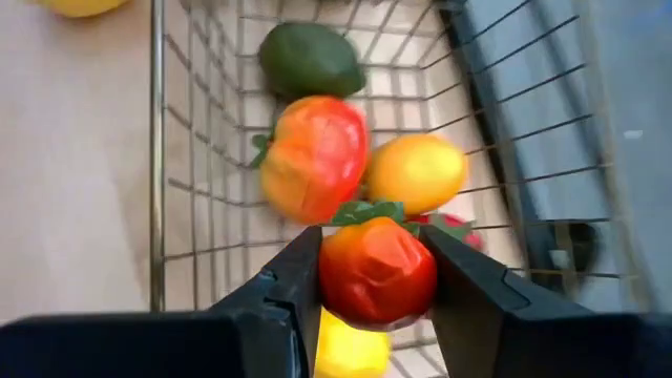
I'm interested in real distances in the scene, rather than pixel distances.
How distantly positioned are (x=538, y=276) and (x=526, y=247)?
26mm

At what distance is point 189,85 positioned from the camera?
24.7 centimetres

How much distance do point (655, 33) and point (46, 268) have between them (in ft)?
2.065

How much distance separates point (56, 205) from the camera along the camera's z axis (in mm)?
215

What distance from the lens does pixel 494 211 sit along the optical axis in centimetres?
30.1

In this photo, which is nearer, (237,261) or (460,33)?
(237,261)

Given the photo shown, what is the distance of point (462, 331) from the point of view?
0.075 m

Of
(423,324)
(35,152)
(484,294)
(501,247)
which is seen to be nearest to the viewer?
(484,294)

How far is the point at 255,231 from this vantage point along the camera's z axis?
9.71 inches

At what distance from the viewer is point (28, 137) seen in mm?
216

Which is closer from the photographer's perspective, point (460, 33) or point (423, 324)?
point (423, 324)

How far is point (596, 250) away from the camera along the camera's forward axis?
28.8 centimetres

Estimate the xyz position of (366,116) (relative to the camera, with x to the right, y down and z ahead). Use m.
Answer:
(0.026, -0.060, 0.283)

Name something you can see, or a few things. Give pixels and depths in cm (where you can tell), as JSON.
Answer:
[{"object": "green stem leaves", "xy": [368, 213]}, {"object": "avocado", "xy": [310, 59], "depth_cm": 22.4}, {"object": "red-orange fruit", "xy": [316, 158], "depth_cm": 18.9}, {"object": "red tomato", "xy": [378, 275], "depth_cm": 8.2}, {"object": "orange", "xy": [417, 173], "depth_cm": 23.0}]

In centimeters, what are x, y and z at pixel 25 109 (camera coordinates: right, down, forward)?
(-19.9, -5.0, 21.8)

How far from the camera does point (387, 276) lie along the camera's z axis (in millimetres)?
82

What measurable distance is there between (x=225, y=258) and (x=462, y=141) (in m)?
0.220

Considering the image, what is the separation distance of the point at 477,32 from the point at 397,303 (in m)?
0.304
